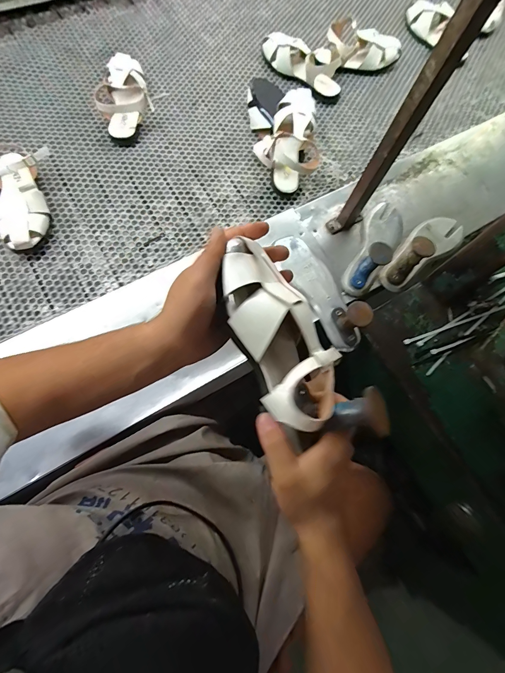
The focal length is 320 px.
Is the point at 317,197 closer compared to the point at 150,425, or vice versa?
the point at 150,425

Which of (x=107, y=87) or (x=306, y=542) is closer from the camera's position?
(x=306, y=542)

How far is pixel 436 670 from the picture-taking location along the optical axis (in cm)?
106.4

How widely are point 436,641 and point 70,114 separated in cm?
196.1

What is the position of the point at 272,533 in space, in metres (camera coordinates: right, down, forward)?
(0.033, 0.323, 0.527)

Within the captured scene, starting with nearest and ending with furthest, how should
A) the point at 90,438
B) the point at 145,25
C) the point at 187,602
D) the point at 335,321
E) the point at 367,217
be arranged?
the point at 187,602 → the point at 90,438 → the point at 335,321 → the point at 367,217 → the point at 145,25

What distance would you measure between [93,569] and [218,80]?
1096 mm

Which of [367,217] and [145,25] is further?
[145,25]

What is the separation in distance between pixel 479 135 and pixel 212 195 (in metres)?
0.74

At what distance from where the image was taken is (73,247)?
26.40 inches

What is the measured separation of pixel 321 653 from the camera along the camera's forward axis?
30.1 cm

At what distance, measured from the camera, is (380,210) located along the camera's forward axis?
2.381ft

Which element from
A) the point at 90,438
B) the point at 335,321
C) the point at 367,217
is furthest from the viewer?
the point at 367,217

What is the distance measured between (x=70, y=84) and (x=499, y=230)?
1041 millimetres

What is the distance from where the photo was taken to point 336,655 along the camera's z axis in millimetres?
293

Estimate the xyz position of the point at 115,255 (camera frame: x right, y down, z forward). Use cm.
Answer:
(-28.6, -16.9, 67.2)

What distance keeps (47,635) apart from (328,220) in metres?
0.74

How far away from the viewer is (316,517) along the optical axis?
32.1 cm

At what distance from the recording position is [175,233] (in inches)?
27.44

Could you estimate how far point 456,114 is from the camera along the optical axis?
906 mm

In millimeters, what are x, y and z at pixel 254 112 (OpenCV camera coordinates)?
(5, -557, 801)

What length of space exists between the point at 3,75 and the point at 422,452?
58.93 inches

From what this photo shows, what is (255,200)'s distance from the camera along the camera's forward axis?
2.447 feet
